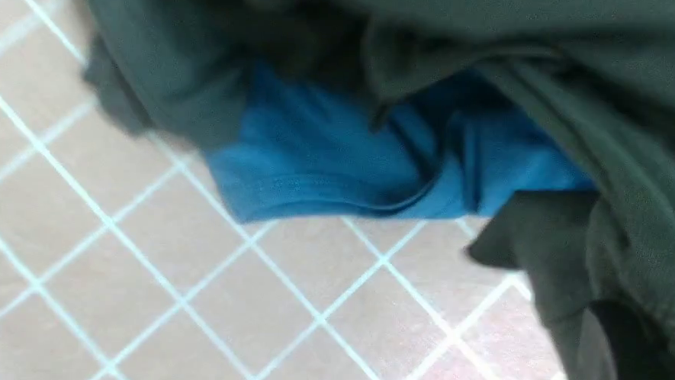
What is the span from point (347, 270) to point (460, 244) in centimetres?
5.7

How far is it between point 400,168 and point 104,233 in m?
0.144

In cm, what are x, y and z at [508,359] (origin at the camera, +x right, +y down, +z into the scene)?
(8.1, 8.1, 32.7)

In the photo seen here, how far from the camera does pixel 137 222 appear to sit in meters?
0.339

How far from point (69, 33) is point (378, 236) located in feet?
0.608

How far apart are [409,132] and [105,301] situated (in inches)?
6.30

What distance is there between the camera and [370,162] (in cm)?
30.6

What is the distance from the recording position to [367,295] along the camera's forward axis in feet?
1.092

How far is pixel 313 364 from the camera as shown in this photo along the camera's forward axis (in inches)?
12.84

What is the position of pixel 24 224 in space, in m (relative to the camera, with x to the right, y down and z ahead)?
(-0.146, 0.016, 0.339)

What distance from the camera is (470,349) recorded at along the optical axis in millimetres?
328

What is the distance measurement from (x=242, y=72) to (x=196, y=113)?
2.7 cm

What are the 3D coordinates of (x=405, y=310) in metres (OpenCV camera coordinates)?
(0.033, 0.058, 0.331)

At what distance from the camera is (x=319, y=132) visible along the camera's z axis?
30.4cm

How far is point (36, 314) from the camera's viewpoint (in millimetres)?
330

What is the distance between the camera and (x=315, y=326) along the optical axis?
1.082ft

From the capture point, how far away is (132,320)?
330mm

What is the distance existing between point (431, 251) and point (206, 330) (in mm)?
112
